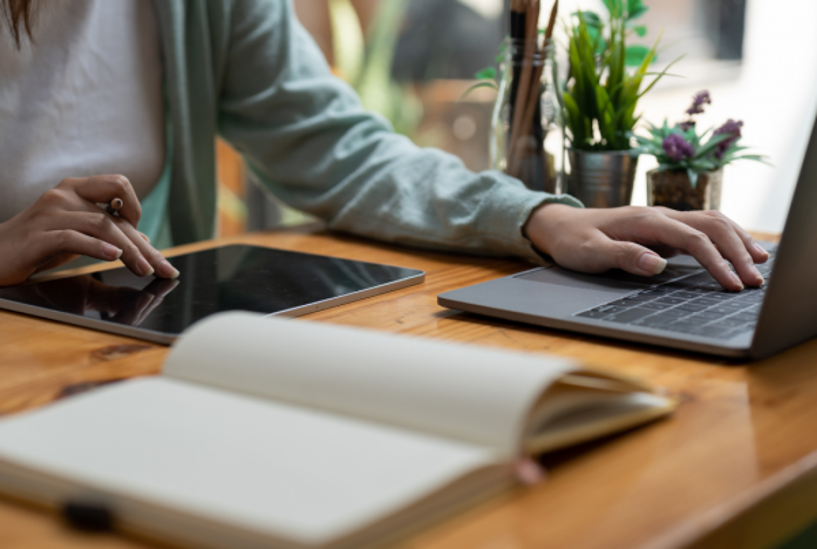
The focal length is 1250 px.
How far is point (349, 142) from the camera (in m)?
1.40
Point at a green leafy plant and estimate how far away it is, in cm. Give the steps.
Position in the image: (696, 143)
Edge pixels: (639, 143), (765, 158)
Size in pixels = √((765 − 639)² + (158 − 143)²) = 127 px
True size ≈ 12.8 cm
Distance = focal length × true size / size in pixels = 1250 × 12.8 / 127 = 126.0 cm
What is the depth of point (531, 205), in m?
1.17
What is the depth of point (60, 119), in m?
1.34
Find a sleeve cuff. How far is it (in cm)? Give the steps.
Position in the image: (518, 217)
Edge pixels: (518, 180), (522, 258)
Size in pixels = √((522 − 518)² + (258 − 180)²) = 78 px
True size ≈ 7.4 cm
Distance = focal length × true size / size in pixels = 1250 × 7.4 / 78 = 118.6 cm
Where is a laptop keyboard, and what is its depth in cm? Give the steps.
Position in the image: (689, 307)
Edge pixels: (575, 315), (761, 301)
Size in pixels = √((761 − 575)² + (315 − 301)²) = 187 px
True size ≈ 14.5 cm
Distance = focal length × true size / size in pixels = 1250 × 14.5 / 187 = 96.9 cm
